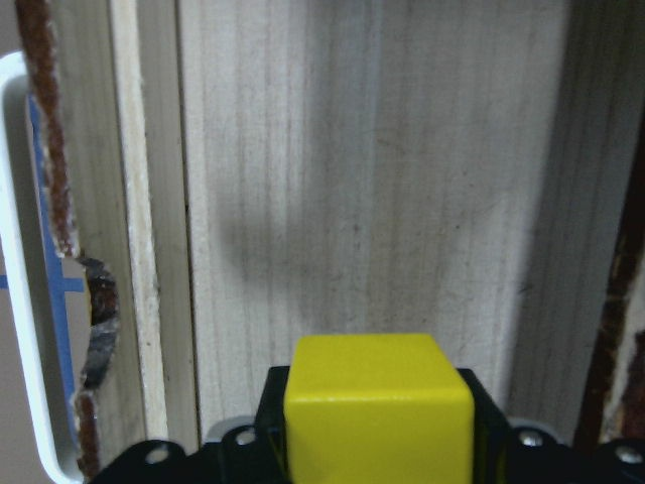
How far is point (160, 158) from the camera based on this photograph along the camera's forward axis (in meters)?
0.160

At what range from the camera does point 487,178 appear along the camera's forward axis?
187 millimetres

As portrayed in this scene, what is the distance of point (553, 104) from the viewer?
0.590ft

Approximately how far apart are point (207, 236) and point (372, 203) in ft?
0.224

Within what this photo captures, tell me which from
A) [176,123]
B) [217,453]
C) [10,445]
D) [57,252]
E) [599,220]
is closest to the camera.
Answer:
[217,453]

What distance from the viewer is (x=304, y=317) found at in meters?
0.202

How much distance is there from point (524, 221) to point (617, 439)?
0.318 feet

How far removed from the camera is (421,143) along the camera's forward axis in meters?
0.183

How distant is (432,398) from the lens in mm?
124

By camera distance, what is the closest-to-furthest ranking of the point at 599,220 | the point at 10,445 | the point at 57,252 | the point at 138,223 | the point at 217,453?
1. the point at 217,453
2. the point at 57,252
3. the point at 138,223
4. the point at 599,220
5. the point at 10,445

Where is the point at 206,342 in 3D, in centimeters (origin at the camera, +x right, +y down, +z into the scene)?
(-5.4, 4.4, 20.4)

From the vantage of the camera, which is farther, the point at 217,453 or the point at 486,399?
the point at 486,399

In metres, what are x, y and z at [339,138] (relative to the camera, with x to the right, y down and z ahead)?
(0.003, -0.040, 0.182)

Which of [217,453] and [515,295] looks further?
[515,295]

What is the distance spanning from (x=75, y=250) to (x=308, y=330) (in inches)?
4.11

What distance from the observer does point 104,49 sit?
0.133 metres

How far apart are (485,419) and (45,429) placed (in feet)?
0.525

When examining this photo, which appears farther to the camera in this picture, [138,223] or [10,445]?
[10,445]

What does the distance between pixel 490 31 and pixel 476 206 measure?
65mm

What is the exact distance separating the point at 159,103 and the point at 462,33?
11.1 centimetres

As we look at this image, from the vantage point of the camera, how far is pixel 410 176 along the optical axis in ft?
0.613

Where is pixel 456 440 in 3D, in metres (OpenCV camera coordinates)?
(0.033, 0.052, 0.124)

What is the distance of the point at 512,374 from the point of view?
211 millimetres
